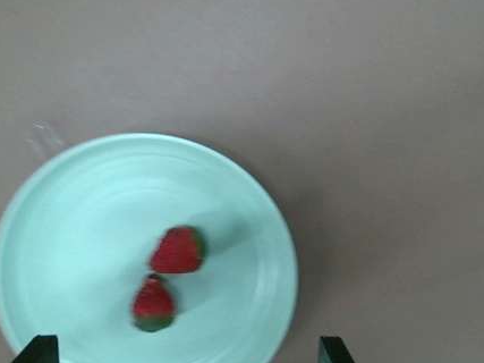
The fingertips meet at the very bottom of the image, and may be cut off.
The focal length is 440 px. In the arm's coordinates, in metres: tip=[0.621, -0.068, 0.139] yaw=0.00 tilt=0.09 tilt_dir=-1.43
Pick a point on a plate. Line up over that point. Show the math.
Plate: pixel (79, 231)
Going straight down, the gripper lands at: (199, 243)
Offset right in the picture ≈ -0.083 m
Offset up in the picture ≈ 0.004 m
Picture right, in the arm's axes = (cos(yaw), sin(yaw)) = (cos(0.00), sin(0.00)) = (1.000, 0.000)
Picture up, in the arm's axes = (-sin(yaw), cos(yaw)) = (0.000, 1.000)
Move = offset right × picture right + offset up × picture up = -0.083 × (1.000, 0.000) + 0.004 × (0.000, 1.000) = (-0.083, 0.004) m
New position = tip + move = (0.621, -0.068) + (-0.083, 0.004) = (0.538, -0.064) m
Length of the move = √((-0.083)² + 0.004²) = 0.083 m
Lined up before the move (within 0.02 m)? 0.083 ≥ 0.02, so no
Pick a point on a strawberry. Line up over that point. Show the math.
Strawberry: pixel (180, 253)
Going straight down, the gripper lands at: (199, 243)
Offset right in the picture ≈ -0.011 m
Offset up in the picture ≈ -0.004 m
Picture right, in the arm's axes = (cos(yaw), sin(yaw)) = (cos(0.00), sin(0.00)) = (1.000, 0.000)
Picture up, in the arm's axes = (-sin(yaw), cos(yaw)) = (0.000, 1.000)
Move = offset right × picture right + offset up × picture up = -0.011 × (1.000, 0.000) + (-0.004) × (0.000, 1.000) = (-0.011, -0.004) m
New position = tip + move = (0.621, -0.068) + (-0.011, -0.004) = (0.610, -0.072) m
Length of the move = √((-0.011)² + (-0.004)²) = 0.012 m
Lined up before the move (within 0.02 m)? 0.012 < 0.02, so yes
